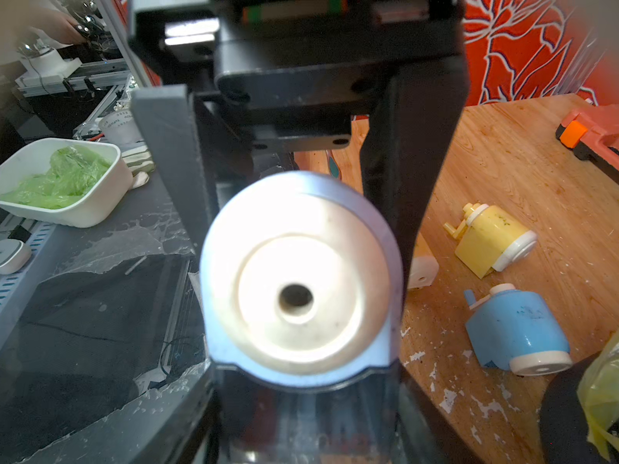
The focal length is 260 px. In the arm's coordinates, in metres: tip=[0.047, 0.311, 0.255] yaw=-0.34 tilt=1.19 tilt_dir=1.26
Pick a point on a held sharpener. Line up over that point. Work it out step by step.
Held sharpener: at (298, 277)
Where the gripper would land: (307, 374)
Error right in the image ≈ 0.001 m
Error up in the image ≈ 0.006 m
Image right, in the arm's axes = (cos(yaw), sin(yaw)) = (cos(-0.34), sin(-0.34)) = (0.943, -0.333)
Image up, in the arm's axes = (-sin(yaw), cos(yaw)) = (0.333, 0.943)
Move = error right × image right + error up × image up = 0.001 × (0.943, -0.333) + 0.006 × (0.333, 0.943) = (0.003, 0.005) m
New position = tip + move = (0.047, 0.311) + (0.003, 0.005) = (0.050, 0.316) m
Length of the move = √(0.003² + 0.005²) = 0.006 m
Already lined up (within 0.02 m)? 0.006 < 0.02, so yes
